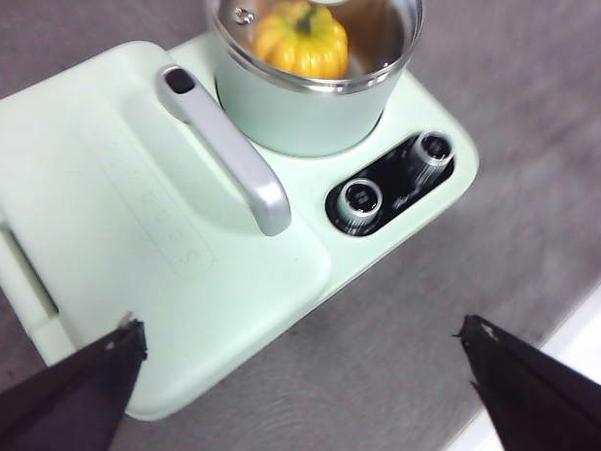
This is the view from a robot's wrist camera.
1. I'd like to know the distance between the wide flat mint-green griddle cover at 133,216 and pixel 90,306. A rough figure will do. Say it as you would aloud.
Six centimetres
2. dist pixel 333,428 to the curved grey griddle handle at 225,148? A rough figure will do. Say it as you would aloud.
Twenty-three centimetres
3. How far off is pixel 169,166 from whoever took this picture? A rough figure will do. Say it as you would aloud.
Thirty-two centimetres
